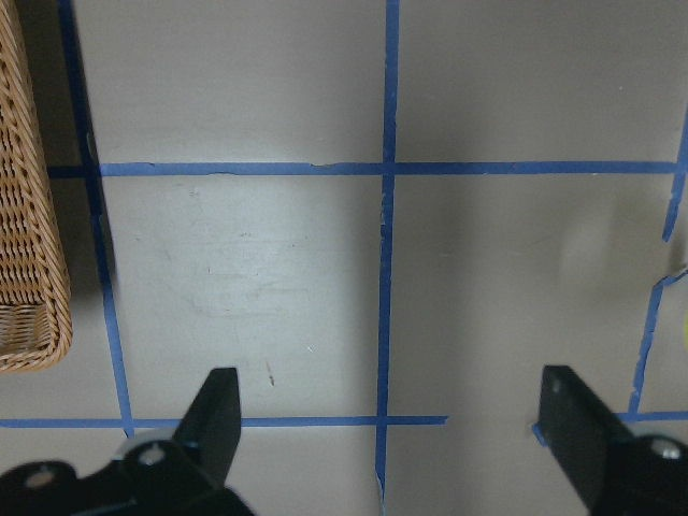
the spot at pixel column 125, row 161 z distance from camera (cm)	39.4
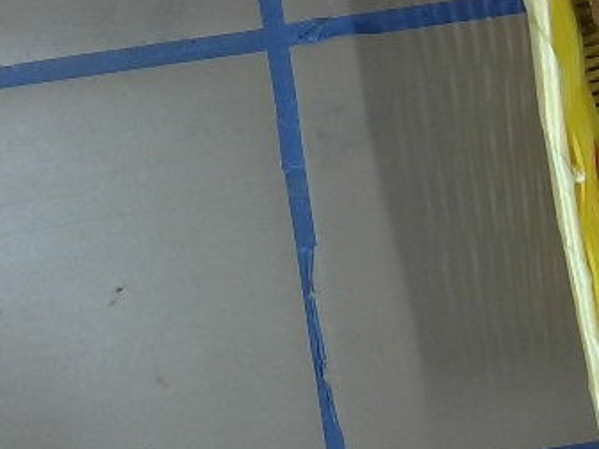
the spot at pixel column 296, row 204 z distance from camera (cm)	39.1
